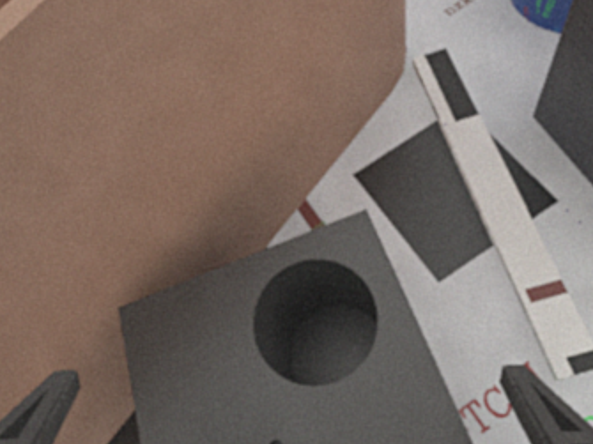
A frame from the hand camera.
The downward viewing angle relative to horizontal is 64 deg.
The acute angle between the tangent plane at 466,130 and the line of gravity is 90 deg.
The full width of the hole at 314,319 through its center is 42 mm.
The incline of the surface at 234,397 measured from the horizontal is 0 deg.
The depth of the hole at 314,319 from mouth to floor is 65 mm.
